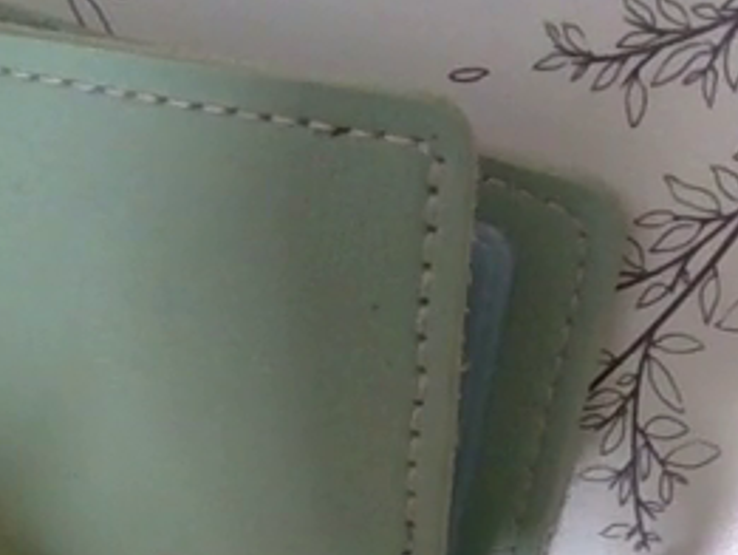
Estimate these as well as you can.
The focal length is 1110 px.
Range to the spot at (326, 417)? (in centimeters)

9.5 cm

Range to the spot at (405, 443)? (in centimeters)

9.3 cm

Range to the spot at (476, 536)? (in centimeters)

10.5 cm

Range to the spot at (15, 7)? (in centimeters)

12.1 cm

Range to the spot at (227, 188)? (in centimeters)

9.2 cm

